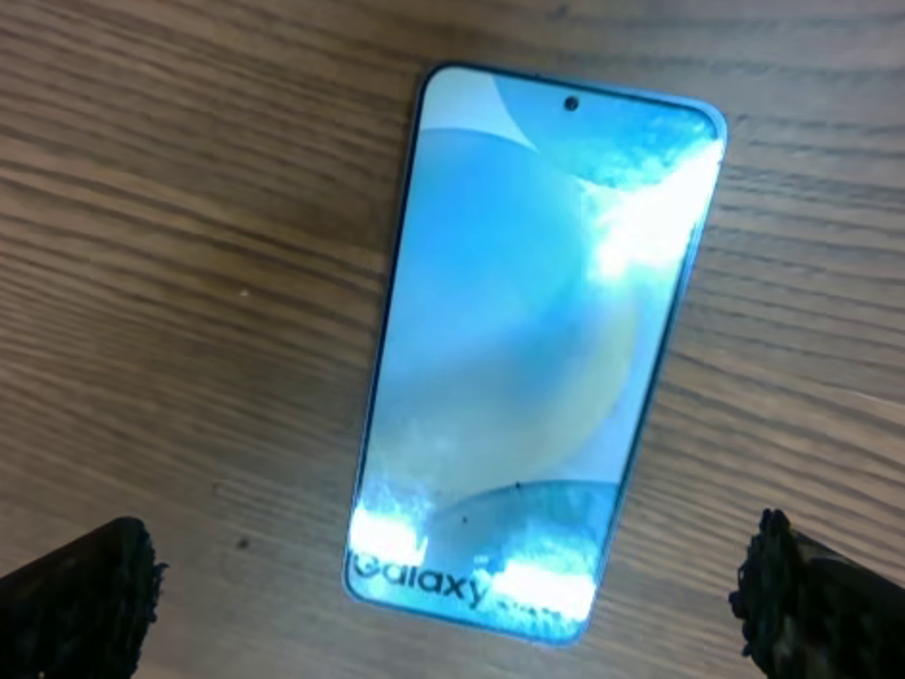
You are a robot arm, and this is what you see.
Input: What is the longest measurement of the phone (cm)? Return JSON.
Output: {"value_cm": 15.5}
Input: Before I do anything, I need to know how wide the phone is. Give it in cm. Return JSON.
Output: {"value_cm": 7.3}
